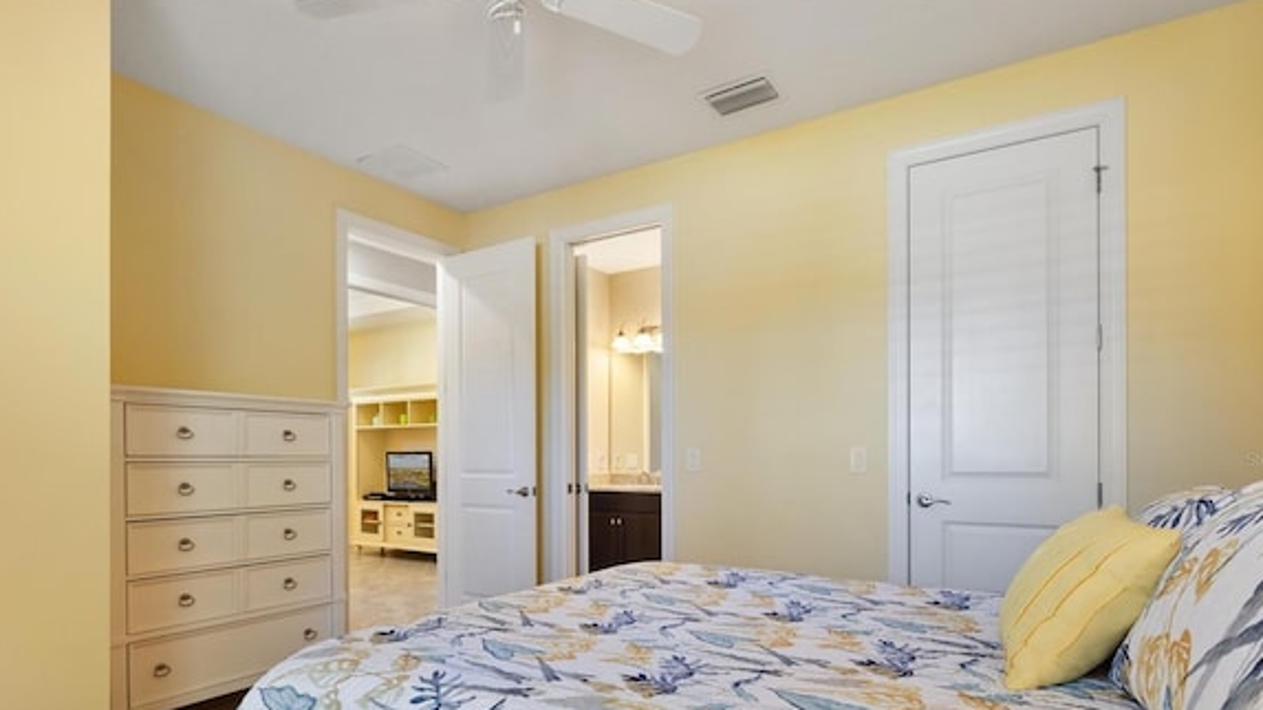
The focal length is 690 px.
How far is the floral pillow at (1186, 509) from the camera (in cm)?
136.0
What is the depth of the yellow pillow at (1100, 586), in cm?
112.8
